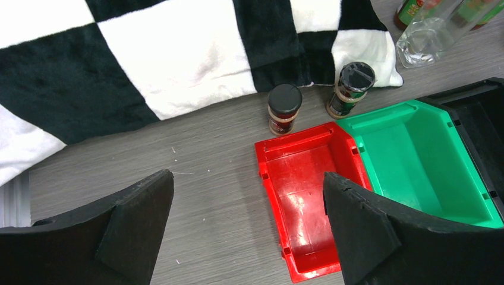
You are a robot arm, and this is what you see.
if the hand moves 20 cm straight ahead, does it still fall short of the green tray at <421, 169>
Answer:
nope
Advance the TCP 10 cm along its approach direction: would it remain short of the black tray at <473, 102>?
Answer:
yep
Looking at the image, how far left or right of the fingertips is the green tray at <421, 169>? Reply in plain English.
Answer:
25.0 cm to the right to line up with the green tray at <421, 169>.
Which side of the fingers is the black tray at <473, 102> on, and how far over? Reply in plain English.
Answer:
That's 33.9 cm to the right.
Give the straight-line distance between the red tray at <305, 154> and the tool tip. Reply in plain English.
Answer:
The fingertips are 25.5 cm from the red tray at <305, 154>.
